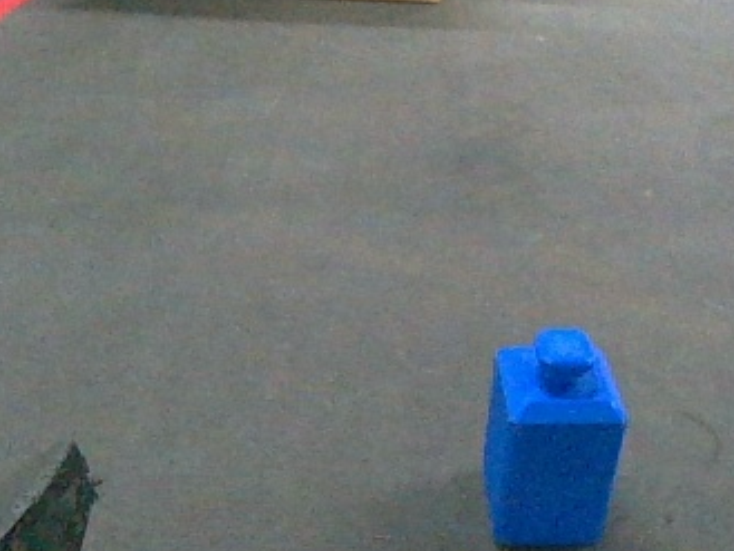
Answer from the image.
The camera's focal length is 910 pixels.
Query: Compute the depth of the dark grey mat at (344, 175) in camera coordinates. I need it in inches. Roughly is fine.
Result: 27 inches, roughly.
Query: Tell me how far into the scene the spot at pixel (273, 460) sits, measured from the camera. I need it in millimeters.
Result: About 414 millimeters.
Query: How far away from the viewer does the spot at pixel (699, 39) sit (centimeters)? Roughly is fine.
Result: 105 centimeters or so.
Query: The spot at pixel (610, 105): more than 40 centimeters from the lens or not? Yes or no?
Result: yes
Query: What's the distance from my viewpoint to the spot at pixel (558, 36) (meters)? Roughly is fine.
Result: Estimated at 1.03 meters.
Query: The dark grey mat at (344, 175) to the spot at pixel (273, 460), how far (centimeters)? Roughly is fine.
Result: Looks like 31 centimeters.
